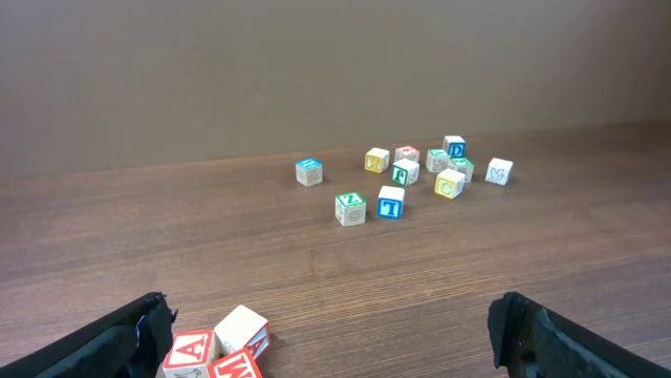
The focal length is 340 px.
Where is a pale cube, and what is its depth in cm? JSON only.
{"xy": [241, 331], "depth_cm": 25.6}
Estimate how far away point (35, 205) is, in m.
0.461
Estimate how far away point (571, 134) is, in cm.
71.0
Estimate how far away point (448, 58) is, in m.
0.606
